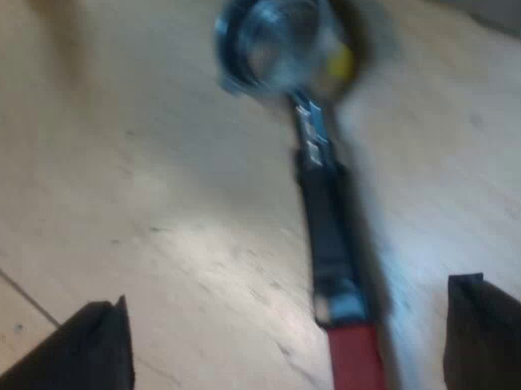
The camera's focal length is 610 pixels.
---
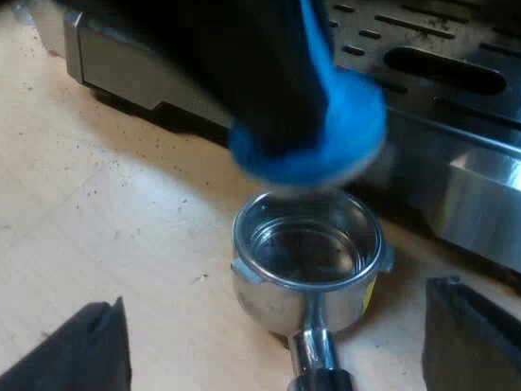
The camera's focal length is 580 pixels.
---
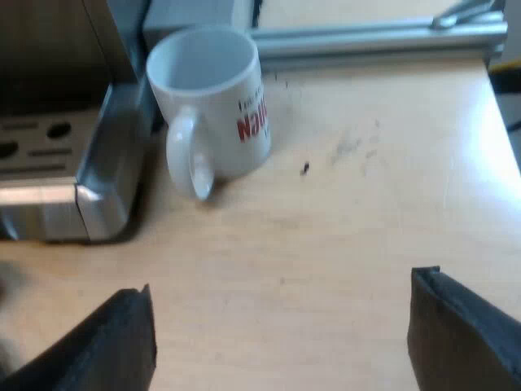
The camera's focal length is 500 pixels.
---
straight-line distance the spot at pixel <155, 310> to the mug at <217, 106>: 0.146 meters
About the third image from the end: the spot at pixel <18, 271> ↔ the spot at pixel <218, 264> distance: 0.136 meters
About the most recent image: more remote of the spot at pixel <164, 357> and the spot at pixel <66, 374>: the spot at pixel <164, 357>
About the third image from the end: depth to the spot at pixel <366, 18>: 0.303 meters
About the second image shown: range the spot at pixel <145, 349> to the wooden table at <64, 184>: 0.115 meters
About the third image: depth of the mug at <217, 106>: 0.343 meters
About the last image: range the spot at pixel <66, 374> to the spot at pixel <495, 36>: 0.475 meters
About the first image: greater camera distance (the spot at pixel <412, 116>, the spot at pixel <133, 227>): the spot at pixel <133, 227>
